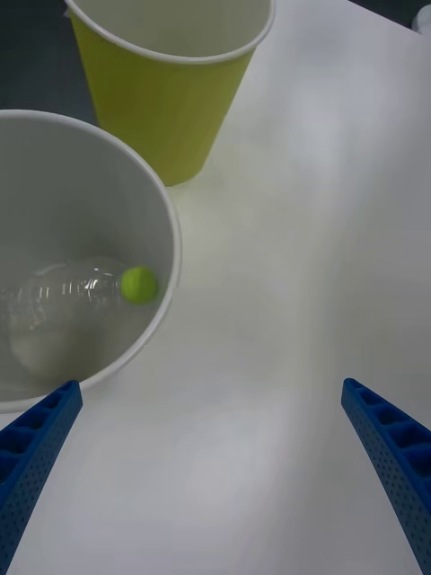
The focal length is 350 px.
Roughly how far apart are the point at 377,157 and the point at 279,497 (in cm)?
57.3

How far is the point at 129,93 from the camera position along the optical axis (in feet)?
1.126

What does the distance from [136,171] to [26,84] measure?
48.7 cm

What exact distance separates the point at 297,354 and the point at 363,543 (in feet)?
0.779

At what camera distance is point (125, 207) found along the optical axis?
0.323m

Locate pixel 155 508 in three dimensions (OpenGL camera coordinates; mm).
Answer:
(-65, -246, -394)

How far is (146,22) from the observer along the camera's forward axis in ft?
1.452

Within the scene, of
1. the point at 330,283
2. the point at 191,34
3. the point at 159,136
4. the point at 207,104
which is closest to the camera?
the point at 207,104

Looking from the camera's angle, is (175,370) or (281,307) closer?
(175,370)

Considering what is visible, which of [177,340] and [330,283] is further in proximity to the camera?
[330,283]

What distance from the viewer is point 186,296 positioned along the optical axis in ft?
1.564

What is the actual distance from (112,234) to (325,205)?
35.6 cm

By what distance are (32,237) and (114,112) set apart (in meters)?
0.164

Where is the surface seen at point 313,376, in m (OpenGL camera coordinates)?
(0.136, -0.119, -0.479)

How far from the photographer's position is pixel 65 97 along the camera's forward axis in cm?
59.6

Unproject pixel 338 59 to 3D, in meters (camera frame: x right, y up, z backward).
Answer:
(0.245, 0.453, -0.690)

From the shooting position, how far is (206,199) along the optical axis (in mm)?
529

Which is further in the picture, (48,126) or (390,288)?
(390,288)

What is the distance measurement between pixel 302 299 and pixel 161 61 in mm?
345

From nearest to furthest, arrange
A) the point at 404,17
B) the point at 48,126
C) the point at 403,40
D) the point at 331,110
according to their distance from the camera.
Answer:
the point at 48,126 → the point at 331,110 → the point at 403,40 → the point at 404,17

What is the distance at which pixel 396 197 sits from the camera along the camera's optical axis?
2.005 feet

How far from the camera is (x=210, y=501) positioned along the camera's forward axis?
40.7 centimetres

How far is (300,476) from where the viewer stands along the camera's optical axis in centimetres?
43.6
